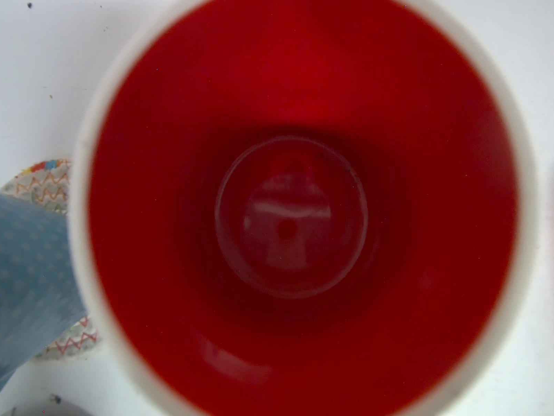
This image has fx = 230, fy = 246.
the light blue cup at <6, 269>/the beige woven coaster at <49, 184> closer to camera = light blue cup
